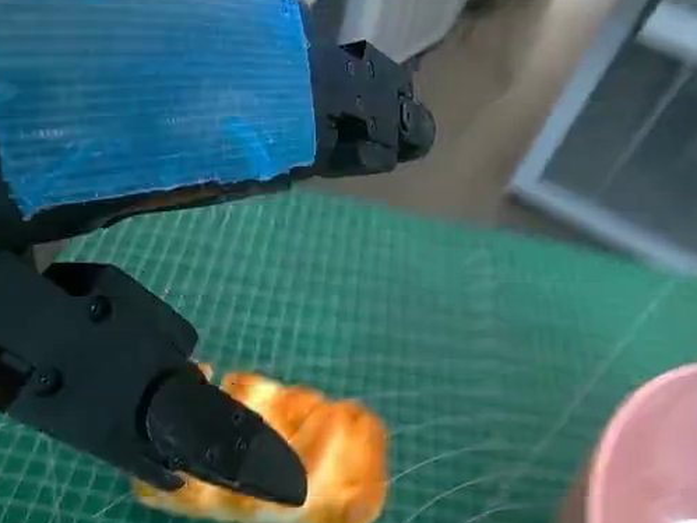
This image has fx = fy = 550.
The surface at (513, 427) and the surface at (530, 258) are one hundred thirty-seven millimetres apart.
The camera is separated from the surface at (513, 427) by three hundred eight millimetres.
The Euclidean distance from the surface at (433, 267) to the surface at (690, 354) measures one hundred eighty millimetres.
